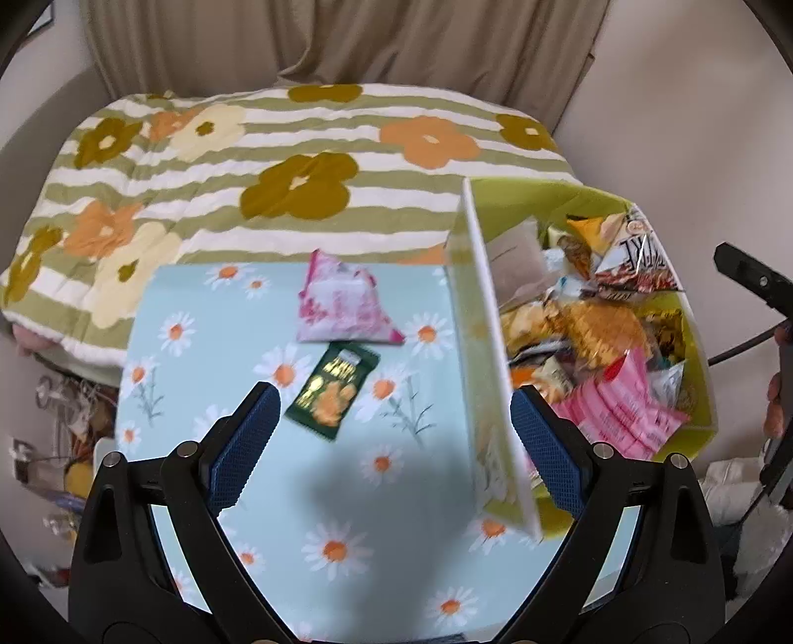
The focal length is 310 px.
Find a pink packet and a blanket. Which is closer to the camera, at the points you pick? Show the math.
Pink packet: pixel (340, 302), depth ≈ 28.3 cm
Blanket: pixel (356, 173), depth ≈ 69.6 cm
Compare the depths: 28.3 < 69.6
Closer to the camera: pink packet
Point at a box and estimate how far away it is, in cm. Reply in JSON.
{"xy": [494, 206], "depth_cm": 28.7}
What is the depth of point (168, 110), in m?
0.782
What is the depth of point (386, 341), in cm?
29.8
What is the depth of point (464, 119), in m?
0.880
